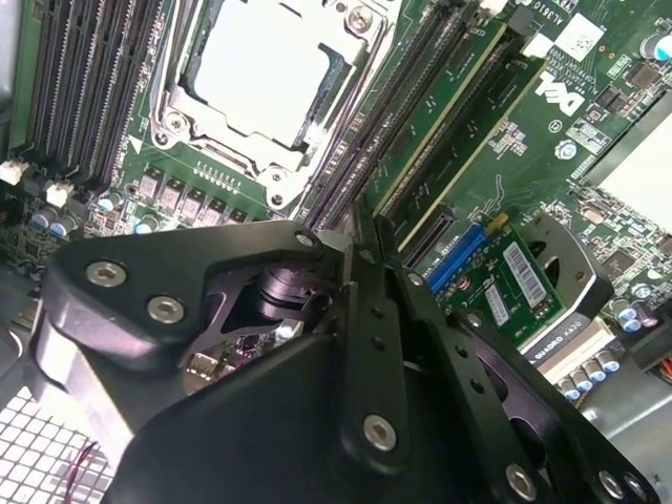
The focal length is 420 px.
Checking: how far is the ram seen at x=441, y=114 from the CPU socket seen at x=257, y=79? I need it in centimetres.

7.0 centimetres

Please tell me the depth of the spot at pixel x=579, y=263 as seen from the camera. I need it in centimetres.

13.2 centimetres

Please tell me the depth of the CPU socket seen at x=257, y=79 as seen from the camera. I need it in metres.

0.157 metres

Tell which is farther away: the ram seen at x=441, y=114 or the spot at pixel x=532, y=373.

the ram seen at x=441, y=114

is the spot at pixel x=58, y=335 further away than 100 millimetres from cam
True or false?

false

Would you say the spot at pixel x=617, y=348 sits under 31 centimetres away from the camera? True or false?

true

